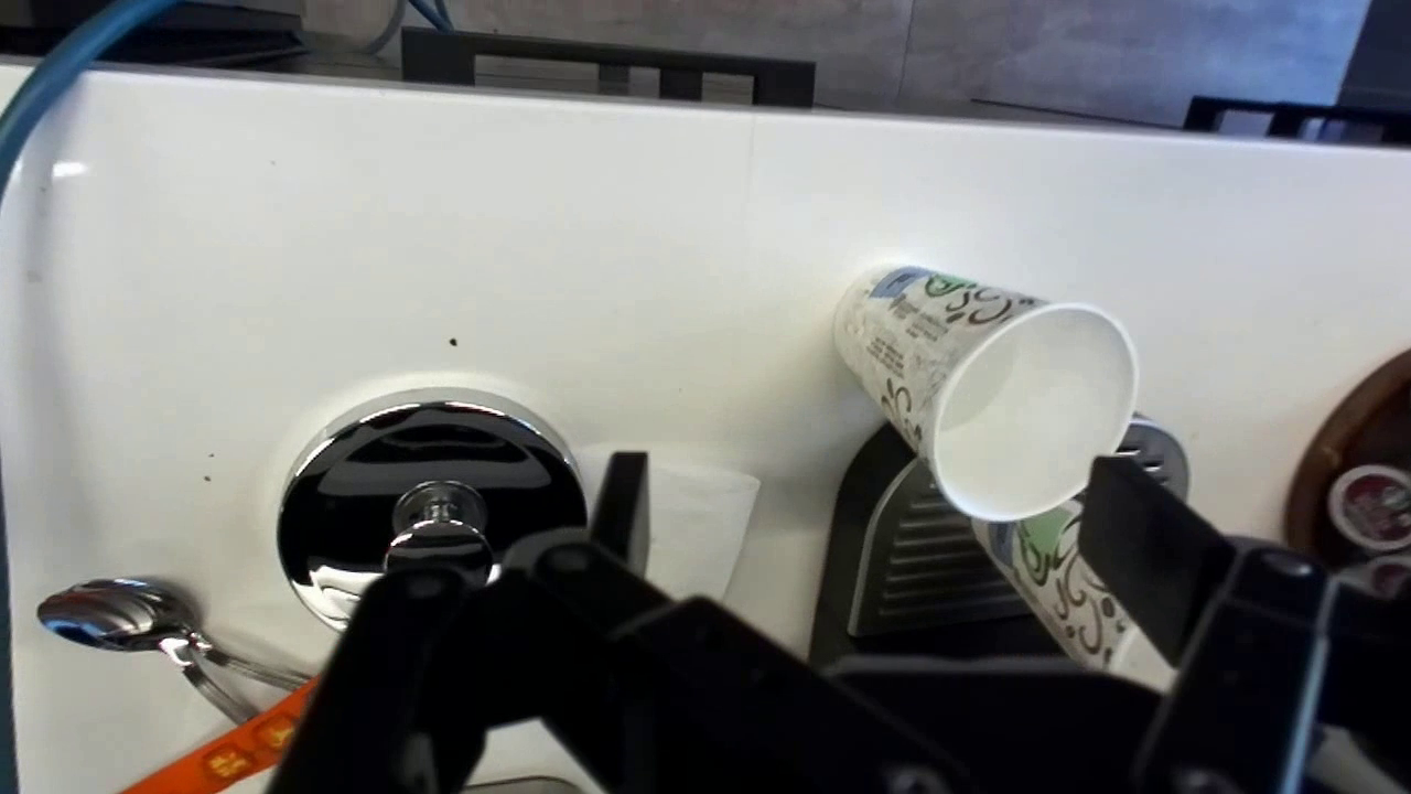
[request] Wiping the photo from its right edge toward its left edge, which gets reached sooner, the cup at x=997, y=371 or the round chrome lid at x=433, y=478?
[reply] the cup
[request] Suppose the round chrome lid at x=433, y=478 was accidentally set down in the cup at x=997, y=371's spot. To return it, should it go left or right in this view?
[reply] left
